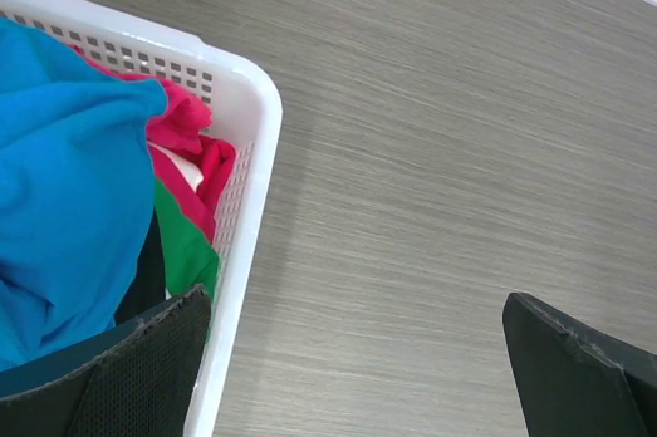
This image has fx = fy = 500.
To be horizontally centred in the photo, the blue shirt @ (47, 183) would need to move right.
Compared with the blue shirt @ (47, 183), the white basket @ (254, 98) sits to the right in the photo.
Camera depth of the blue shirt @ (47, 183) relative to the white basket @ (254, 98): closer.
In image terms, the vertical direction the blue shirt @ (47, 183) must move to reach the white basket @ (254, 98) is up.
